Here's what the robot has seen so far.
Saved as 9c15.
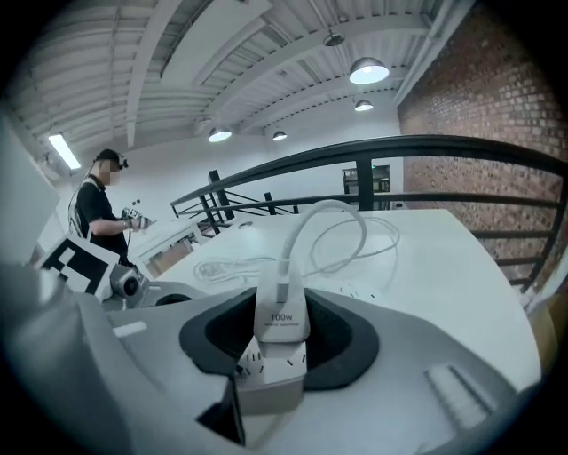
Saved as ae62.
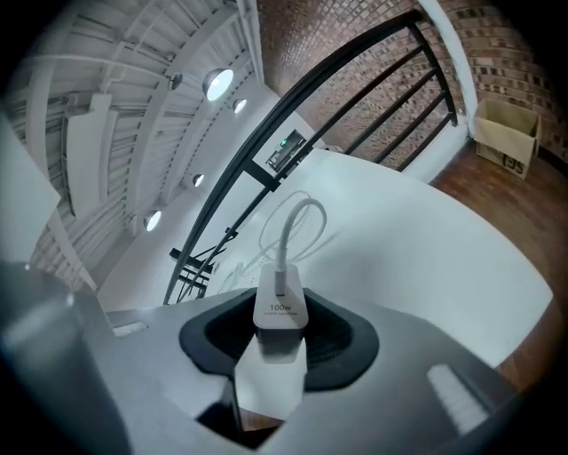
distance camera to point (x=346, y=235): 0.5 feet
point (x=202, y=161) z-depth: 15.2 feet
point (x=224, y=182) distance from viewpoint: 2.2 feet
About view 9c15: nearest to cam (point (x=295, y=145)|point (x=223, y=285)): Point (x=223, y=285)
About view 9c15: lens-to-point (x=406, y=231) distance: 0.8 feet
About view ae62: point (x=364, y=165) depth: 0.7 feet
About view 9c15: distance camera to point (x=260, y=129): 16.5 feet
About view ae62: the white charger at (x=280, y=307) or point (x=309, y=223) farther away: Point (x=309, y=223)
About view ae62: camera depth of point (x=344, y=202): 0.7 feet
